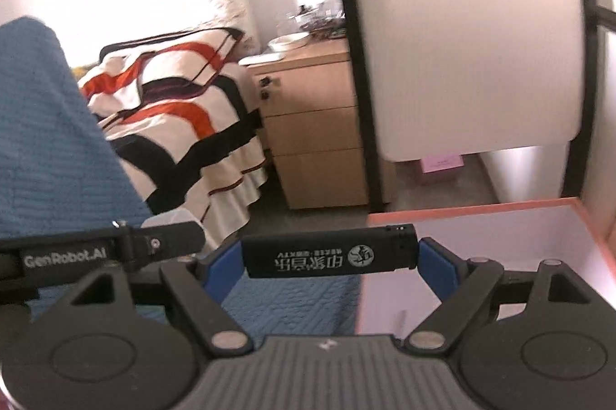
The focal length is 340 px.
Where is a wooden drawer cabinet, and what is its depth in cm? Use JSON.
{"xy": [315, 137], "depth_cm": 107.1}
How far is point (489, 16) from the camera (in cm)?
33.7
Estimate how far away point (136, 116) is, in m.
0.823
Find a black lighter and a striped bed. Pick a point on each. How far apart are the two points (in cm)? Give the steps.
Black lighter: at (330, 252), depth: about 12.3 cm
Striped bed: at (174, 100), depth: about 86.0 cm
Gap across the image: about 47.5 cm
Depth gap = 86.0 - 12.3 = 73.7 cm
Distance = sqrt(gap across the image^2 + depth gap^2) = sqrt(47.5^2 + 73.7^2) = 87.7 cm
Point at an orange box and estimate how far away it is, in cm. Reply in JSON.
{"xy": [604, 250], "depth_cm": 29.1}
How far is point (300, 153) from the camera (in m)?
1.111
